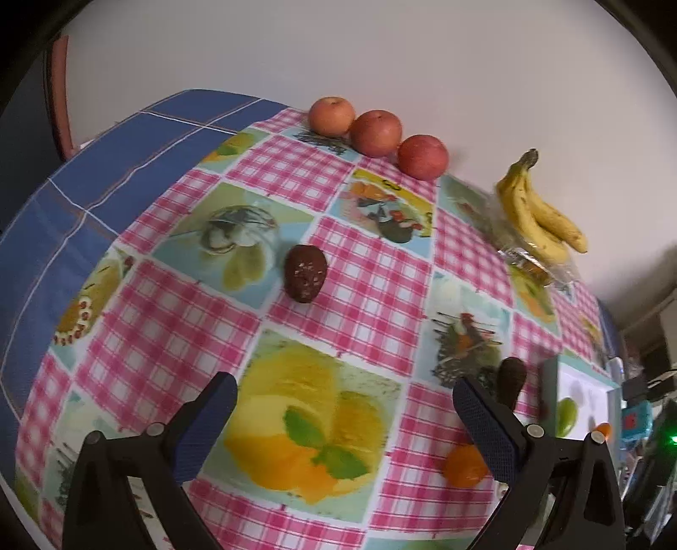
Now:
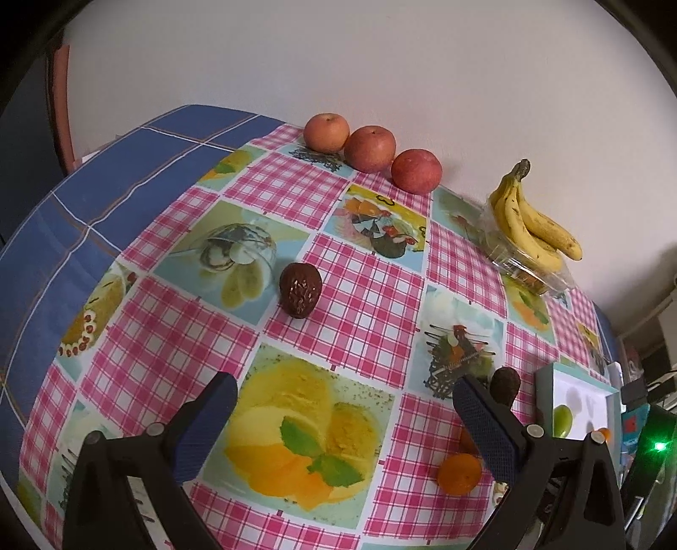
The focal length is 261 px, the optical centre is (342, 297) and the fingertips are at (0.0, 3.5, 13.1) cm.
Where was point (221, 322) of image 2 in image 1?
[222, 306]
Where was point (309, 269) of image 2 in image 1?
[315, 252]
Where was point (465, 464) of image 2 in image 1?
[472, 456]
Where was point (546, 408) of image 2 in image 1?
[551, 400]
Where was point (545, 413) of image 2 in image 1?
[550, 405]
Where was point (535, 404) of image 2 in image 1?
[541, 396]
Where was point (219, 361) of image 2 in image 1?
[220, 347]
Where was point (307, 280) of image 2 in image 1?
[313, 263]
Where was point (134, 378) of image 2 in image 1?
[130, 366]
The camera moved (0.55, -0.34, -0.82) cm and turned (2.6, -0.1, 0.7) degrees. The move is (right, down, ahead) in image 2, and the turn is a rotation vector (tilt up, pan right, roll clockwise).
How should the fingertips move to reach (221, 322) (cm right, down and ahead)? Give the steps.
In image 1: (222, 306)
Lens distortion: small
With the camera's turn undone = (222, 306) rotated by (-2.6, 0.1, -0.7) degrees = (222, 319)
Parallax in y = 319 - 322 = -3 px, too small to triangulate
Depth ≈ 18.7 cm
Right of the camera ≈ -9.4 cm
Down from the camera ≈ 1.9 cm
Offset = (right, down, depth) - fingertips = (-9.4, 1.9, 18.7) - (0.0, 3.5, 13.1) = (-9.4, -1.6, 5.6) cm
Between the fingers? no
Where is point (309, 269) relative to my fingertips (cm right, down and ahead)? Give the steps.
In image 1: (315, 252)
Lens distortion: small
With the camera's turn undone = (315, 252) rotated by (-2.6, 0.1, -0.7) degrees = (315, 264)
Parallax in x = 315 - 309 = 6 px, too small to triangulate
Depth ≈ 20.2 cm
Right of the camera = (x - centre x) * depth / focal length = (309 - 342) * 20.2 / 261 = -2.6 cm
Down from the camera = (y - centre y) * depth / focal length = (269 - 297) * 20.2 / 261 = -2.2 cm
Offset = (right, down, depth) - fingertips = (-2.6, -2.2, 20.2) - (0.0, 3.5, 13.1) = (-2.6, -5.7, 7.1) cm
Between the fingers? no
